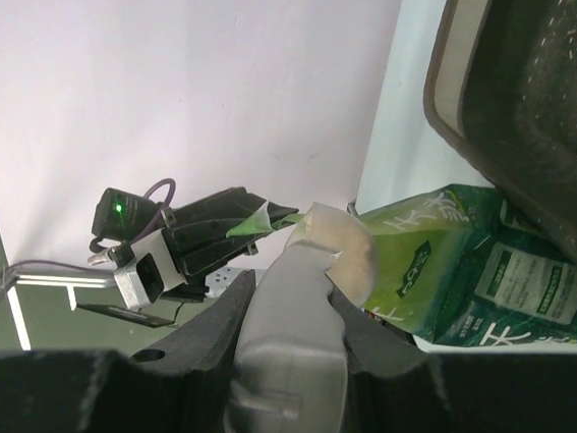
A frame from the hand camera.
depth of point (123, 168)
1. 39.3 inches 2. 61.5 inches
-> 1
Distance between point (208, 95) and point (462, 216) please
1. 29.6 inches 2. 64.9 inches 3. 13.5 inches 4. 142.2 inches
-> 1
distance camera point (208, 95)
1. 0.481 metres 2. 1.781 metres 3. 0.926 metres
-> 3
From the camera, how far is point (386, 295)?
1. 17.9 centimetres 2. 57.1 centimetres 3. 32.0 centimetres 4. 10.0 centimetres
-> 3
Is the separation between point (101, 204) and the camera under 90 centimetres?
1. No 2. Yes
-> 2
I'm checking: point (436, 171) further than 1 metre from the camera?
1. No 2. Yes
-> 1
